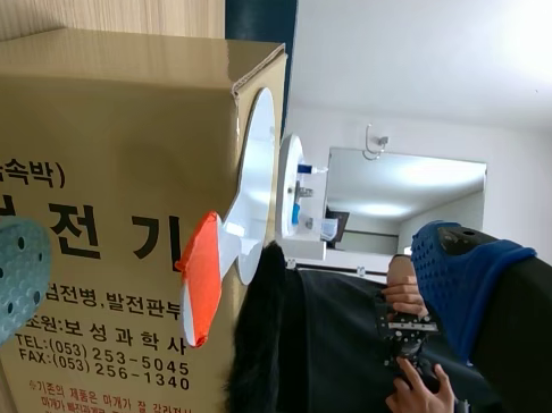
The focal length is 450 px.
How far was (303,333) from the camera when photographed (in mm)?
991

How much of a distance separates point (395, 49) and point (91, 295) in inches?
82.31

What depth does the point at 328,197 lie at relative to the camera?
10.078 ft

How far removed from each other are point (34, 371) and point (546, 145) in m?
2.994

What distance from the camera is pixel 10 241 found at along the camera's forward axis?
0.309 feet

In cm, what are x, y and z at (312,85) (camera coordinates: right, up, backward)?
(20.4, 66.7, -248.8)

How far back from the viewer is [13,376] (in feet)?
0.614

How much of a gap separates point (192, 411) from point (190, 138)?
0.112 metres

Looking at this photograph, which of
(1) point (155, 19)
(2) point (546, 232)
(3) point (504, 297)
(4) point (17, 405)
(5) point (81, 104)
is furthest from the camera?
(2) point (546, 232)

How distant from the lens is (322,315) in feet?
3.301

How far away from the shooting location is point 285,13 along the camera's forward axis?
0.578 metres

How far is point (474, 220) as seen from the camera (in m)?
2.682

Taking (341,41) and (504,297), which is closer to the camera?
(504,297)

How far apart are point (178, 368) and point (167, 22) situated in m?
0.269

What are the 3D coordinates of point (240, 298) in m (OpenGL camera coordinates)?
(-0.013, -0.033, -0.158)

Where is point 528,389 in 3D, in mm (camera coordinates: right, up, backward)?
(44, -32, -76)

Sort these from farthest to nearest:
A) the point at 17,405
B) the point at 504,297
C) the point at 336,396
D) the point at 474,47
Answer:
the point at 474,47 > the point at 336,396 > the point at 17,405 > the point at 504,297

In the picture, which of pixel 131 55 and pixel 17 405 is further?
pixel 17 405

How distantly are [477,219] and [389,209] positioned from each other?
0.600 metres

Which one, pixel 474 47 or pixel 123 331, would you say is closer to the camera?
pixel 123 331

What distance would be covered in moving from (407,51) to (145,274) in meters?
2.109

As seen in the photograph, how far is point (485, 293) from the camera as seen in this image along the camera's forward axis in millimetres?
87

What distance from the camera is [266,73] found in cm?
15.6
